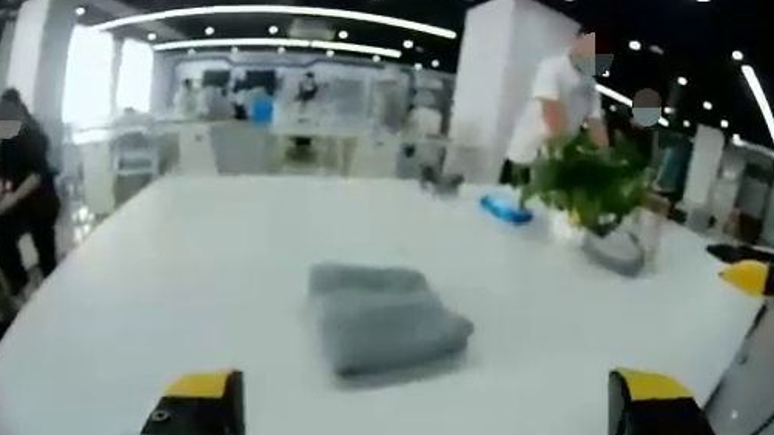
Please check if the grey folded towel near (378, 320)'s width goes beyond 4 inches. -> Yes.
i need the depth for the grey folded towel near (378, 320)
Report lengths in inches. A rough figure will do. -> Roughly 16 inches.
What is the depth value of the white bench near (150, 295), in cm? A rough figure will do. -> Roughly 38 centimetres.
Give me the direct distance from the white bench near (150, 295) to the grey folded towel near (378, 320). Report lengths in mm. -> Roughly 374 millimetres.
